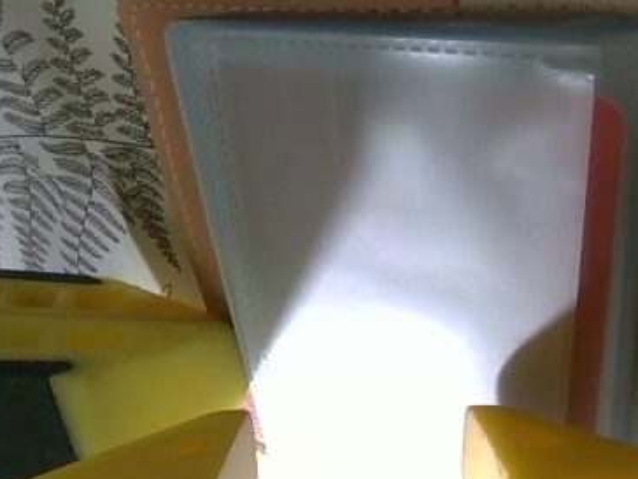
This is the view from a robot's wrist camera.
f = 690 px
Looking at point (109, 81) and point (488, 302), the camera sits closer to point (488, 302).
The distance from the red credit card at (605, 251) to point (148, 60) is 0.083 m.
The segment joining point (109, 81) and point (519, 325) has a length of 0.089 m.
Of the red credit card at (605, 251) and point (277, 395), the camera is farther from point (277, 395).
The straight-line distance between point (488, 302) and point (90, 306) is 0.086 m.
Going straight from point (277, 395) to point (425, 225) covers 0.054 m.
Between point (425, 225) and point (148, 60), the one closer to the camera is point (425, 225).
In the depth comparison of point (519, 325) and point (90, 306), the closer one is point (519, 325).
